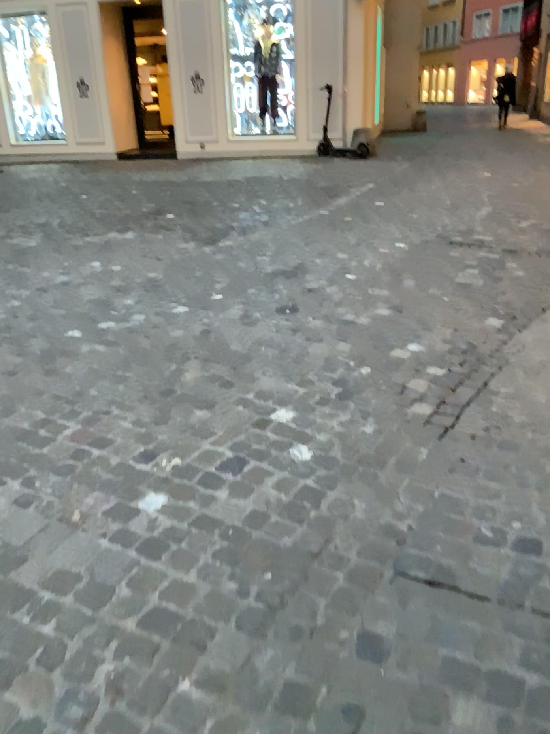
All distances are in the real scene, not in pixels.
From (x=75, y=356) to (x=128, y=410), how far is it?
2.52ft

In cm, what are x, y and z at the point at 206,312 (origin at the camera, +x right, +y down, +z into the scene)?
(-42, -33, 380)

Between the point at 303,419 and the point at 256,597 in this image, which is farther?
the point at 303,419

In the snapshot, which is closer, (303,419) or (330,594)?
(330,594)

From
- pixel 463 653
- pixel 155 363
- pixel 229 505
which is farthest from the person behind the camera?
pixel 155 363

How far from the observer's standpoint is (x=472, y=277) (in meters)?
4.33

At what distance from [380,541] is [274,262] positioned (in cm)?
318

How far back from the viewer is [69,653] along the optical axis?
1.54m

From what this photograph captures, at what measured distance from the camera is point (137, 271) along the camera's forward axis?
4.77 meters

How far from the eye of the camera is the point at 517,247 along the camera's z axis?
4986 mm

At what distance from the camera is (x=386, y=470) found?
226 cm

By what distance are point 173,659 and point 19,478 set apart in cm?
103

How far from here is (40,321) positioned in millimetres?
3868

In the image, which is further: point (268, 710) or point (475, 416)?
point (475, 416)

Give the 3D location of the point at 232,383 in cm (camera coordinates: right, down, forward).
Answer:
(-19, 8, 288)

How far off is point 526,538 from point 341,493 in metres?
0.58

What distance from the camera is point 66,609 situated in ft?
5.47

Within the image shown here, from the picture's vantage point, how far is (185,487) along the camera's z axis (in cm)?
215

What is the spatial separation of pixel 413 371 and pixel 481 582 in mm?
1395

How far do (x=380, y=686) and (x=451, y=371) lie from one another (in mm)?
1794

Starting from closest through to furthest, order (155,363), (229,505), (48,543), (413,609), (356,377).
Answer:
(413,609)
(48,543)
(229,505)
(356,377)
(155,363)

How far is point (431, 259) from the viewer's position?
475 cm

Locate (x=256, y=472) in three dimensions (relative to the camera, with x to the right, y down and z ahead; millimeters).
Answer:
(-67, 375, 2236)
